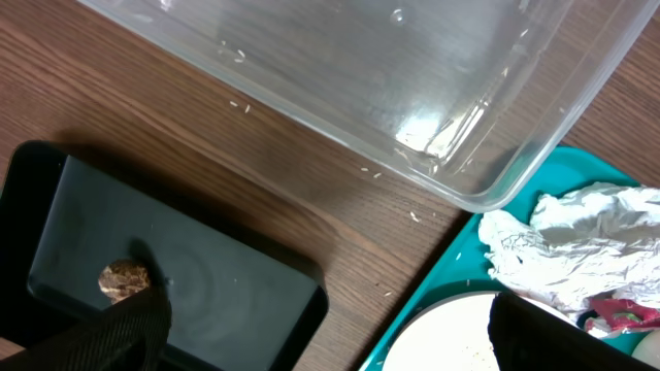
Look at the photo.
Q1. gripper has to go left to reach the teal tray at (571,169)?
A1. no

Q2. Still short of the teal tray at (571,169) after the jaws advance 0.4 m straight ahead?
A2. no

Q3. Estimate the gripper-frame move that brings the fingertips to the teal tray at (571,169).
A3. right: 0.193 m / down: 0.032 m / forward: 0.175 m

